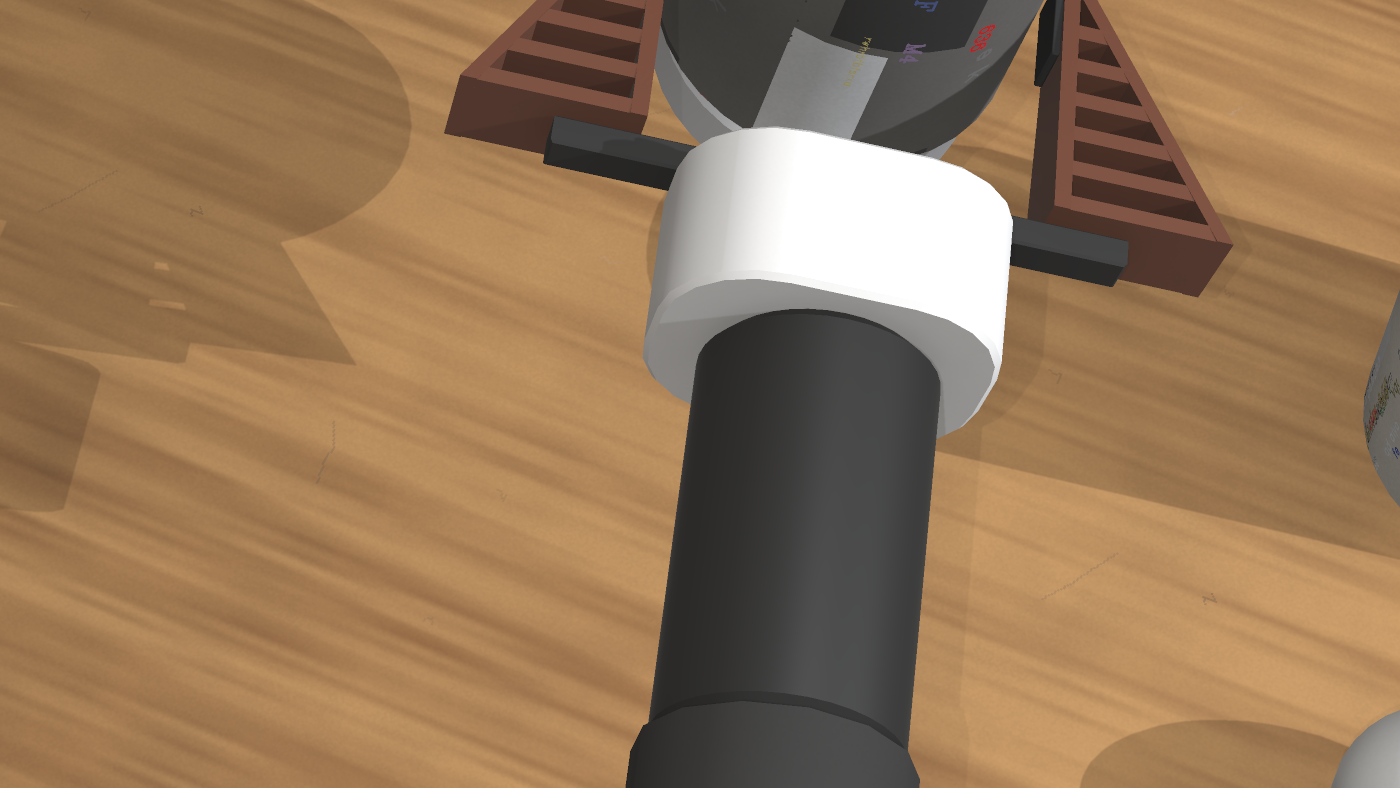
What distance is the spot at pixel 64,81 from the camera at? Answer: roughly 80.4 cm
So is the spot at pixel 693,10 further from the camera than 100 cm, would you say? Answer: no
closest to cam between the spot at pixel 712,473 and the spot at pixel 634,610? Answer: the spot at pixel 712,473
Would you say the spot at pixel 283,751 sits under 40 cm away from the camera? Answer: no
The spot at pixel 283,751 and the spot at pixel 64,81: distance? Answer: roughly 18.0 cm
What's the distance between the spot at pixel 712,473 and the spot at pixel 634,610? Answer: roughly 15.3 cm
Say how far the spot at pixel 693,10 is from the spot at pixel 666,21. Answer: roughly 1.5 cm
